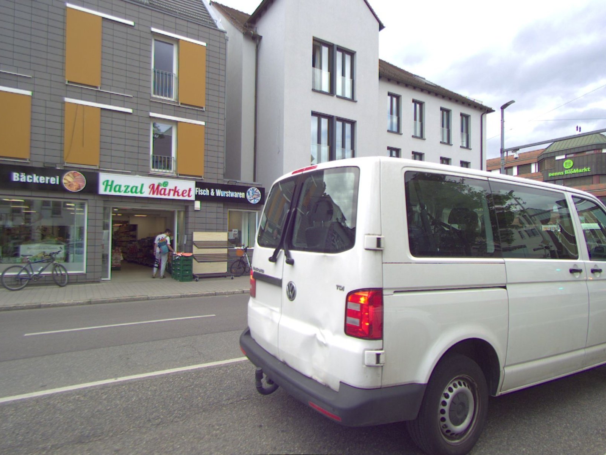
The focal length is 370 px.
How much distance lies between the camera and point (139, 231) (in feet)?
68.4

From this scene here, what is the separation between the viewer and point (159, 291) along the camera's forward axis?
957cm

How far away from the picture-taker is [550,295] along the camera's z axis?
3.02 metres

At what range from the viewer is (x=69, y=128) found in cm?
1129

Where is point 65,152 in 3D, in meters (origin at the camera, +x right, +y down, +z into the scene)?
(-7.20, -2.18, 11.21)

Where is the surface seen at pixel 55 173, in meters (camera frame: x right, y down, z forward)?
(-7.43, -1.54, 11.07)

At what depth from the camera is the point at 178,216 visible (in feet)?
44.9

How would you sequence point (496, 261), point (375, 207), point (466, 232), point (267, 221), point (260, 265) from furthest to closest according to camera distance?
1. point (466, 232)
2. point (267, 221)
3. point (260, 265)
4. point (496, 261)
5. point (375, 207)

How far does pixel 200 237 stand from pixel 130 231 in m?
10.9

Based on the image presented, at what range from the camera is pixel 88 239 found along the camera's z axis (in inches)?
455

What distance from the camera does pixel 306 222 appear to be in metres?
3.58

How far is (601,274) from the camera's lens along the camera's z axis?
357cm

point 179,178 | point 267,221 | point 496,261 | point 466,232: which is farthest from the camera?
point 179,178

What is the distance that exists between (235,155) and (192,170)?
452 centimetres

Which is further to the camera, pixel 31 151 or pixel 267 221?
pixel 31 151

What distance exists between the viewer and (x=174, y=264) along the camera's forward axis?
1278 centimetres

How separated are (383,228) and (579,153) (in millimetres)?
65880

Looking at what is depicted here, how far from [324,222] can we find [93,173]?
1068 cm

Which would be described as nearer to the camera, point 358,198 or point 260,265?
point 358,198

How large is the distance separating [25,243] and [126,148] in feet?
13.9

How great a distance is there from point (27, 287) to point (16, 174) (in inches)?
127

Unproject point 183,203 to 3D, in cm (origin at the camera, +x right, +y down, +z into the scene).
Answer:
(-436, -83, 1355)

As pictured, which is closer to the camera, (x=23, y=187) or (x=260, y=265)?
(x=260, y=265)
